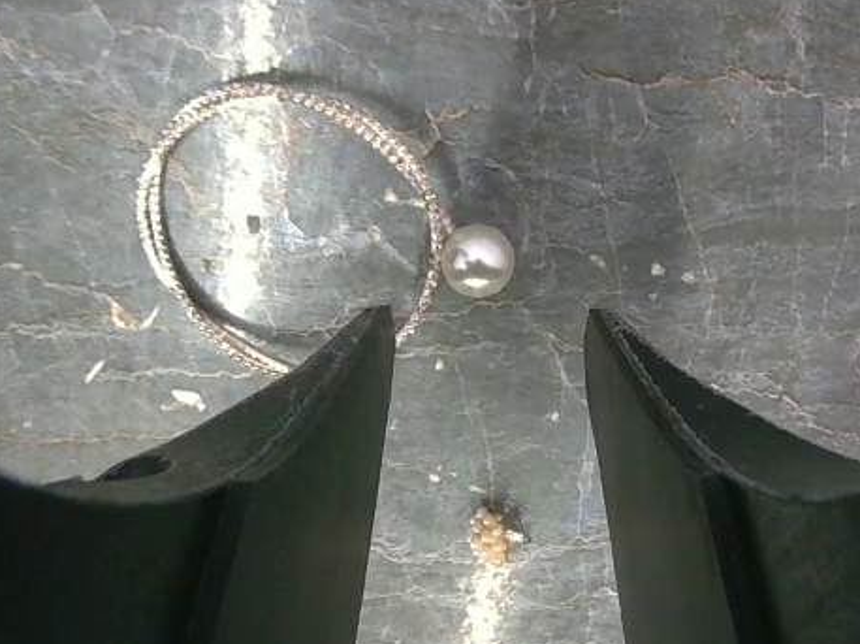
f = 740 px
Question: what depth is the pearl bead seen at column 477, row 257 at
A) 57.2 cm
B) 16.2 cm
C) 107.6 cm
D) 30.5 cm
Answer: B

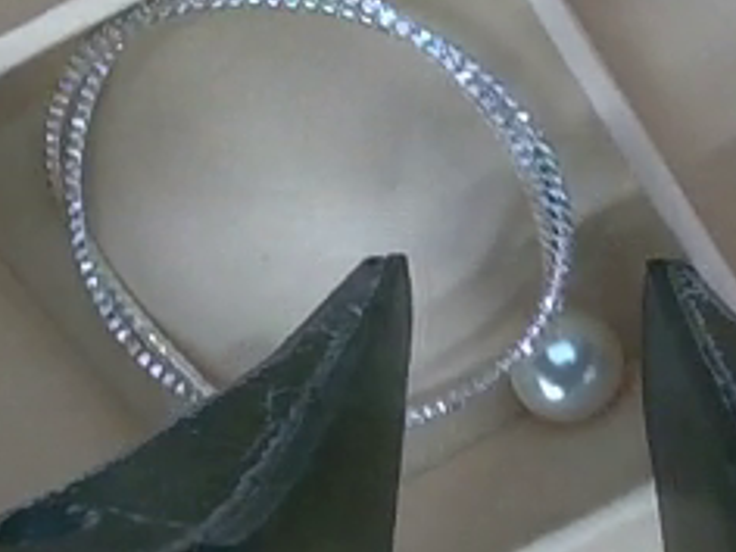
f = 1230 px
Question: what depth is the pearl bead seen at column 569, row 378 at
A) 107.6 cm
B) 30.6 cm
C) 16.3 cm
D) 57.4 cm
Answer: C

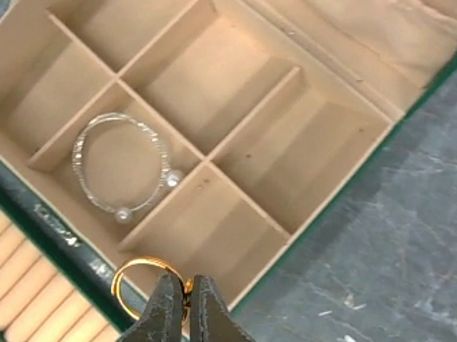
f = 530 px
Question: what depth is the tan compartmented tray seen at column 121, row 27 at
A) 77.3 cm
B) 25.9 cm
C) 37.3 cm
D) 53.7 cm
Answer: C

